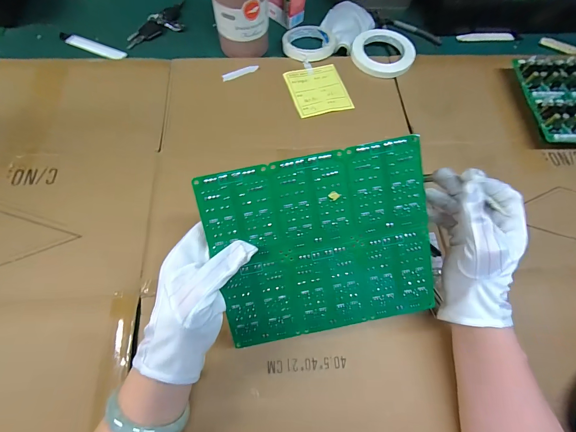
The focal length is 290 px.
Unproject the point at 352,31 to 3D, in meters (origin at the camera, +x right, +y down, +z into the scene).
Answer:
(0.119, -0.341, 0.533)

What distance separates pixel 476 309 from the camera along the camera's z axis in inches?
10.80

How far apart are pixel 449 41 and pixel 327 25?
0.246m

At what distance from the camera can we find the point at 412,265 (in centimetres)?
28.6

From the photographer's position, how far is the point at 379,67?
508 millimetres

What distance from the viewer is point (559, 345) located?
356mm

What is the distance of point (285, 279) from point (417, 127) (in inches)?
14.08

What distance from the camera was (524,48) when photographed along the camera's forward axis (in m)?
0.567

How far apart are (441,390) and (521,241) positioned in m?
0.180

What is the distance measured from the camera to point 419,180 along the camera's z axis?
0.269 m

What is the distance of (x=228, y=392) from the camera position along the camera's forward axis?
12.19 inches

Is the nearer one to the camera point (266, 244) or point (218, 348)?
point (266, 244)

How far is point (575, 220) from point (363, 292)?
1.238ft

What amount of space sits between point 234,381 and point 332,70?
504mm

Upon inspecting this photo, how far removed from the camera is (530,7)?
23.80 inches

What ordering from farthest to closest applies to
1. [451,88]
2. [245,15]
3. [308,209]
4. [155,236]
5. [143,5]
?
[143,5] → [451,88] → [245,15] → [155,236] → [308,209]

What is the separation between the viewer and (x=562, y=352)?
0.352 meters

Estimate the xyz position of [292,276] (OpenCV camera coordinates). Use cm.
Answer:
(0.4, 5.9, 28.2)

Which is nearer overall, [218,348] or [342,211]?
[342,211]

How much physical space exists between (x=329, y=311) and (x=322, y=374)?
0.089m

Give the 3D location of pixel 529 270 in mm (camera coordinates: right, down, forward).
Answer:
(338, 76, 402)

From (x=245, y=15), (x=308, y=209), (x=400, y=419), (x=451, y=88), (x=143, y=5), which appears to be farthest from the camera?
(x=143, y=5)

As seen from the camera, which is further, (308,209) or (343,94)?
(343,94)
